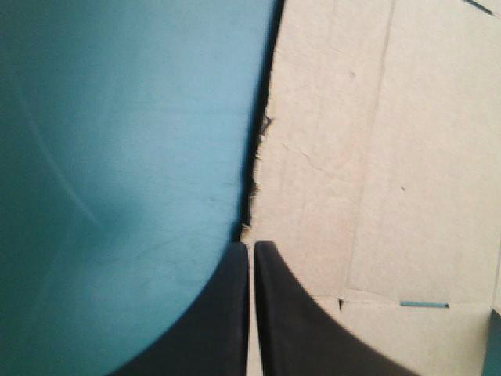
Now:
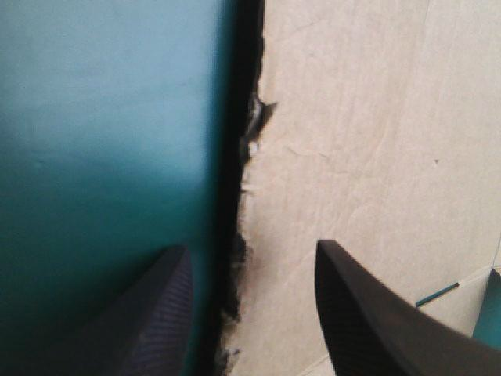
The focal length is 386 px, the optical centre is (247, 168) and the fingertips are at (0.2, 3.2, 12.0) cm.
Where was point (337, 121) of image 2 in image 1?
[314, 138]
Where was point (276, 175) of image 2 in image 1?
[276, 156]
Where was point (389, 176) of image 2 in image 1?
[359, 186]
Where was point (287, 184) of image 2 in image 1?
[282, 163]
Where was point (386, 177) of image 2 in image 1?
[356, 185]
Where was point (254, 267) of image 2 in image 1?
[261, 200]
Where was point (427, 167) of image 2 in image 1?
[394, 190]
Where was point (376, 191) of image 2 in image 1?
[349, 192]
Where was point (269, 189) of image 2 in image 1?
[271, 161]
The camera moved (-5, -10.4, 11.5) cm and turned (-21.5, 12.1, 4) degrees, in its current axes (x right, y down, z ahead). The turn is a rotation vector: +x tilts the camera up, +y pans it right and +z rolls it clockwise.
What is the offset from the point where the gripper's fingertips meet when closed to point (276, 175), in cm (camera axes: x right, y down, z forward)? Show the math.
In image 1: (276, 156)
Lens distortion: small
Corrected for the turn = (276, 156) rotated by (21.5, -12.1, -4) degrees = (186, 2)
Disparity in y = 2 - 175 = -173 px
Pixels from centre = 2 - 168 = -166 px
Depth = (focal length * move down - pixels from centre * move ahead) / disparity = (386 * (-10.4) - (-166) * 11.5) / (-173) = (-4014.4 - (-1909)) / (-173) = -2105.4 / (-173) = 12.2 cm
Right of the camera = (x - centre x) * depth / focal length = (276 - 247) * 12.2 / 386 = 0.9 cm
Down from the camera = (y - centre y) * depth / focal length = (175 - 168) * 12.2 / 386 = 0.2 cm
Offset = (right, down, depth) - fingertips = (0.9, 0.2, 12.2) - (0.2, 3.2, 12.0) = (0.7, -3.0, 0.2) cm
Between the fingers? no
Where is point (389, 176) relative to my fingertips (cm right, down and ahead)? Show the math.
In image 1: (359, 186)
Lens distortion: small
Corrected for the turn = (359, 186) rotated by (21.5, -12.1, -4) degrees = (273, 33)
Disparity in y = 33 - 176 = -143 px
Pixels from centre = 33 - 168 = -135 px
Depth = (focal length * move down - pixels from centre * move ahead) / disparity = (386 * (-10.4) - (-135) * 11.5) / (-143) = (-4014.4 - (-1552.5)) / (-143) = -2461.9 / (-143) = 17.2 cm
Right of the camera = (x - centre x) * depth / focal length = (389 - 247) * 17.2 / 386 = 6.3 cm
Down from the camera = (y - centre y) * depth / focal length = (176 - 168) * 17.2 / 386 = 0.4 cm
Offset = (right, down, depth) - fingertips = (6.3, 0.4, 17.2) - (0.2, 3.2, 12.0) = (6.1, -2.8, 5.2) cm
Between the fingers? no
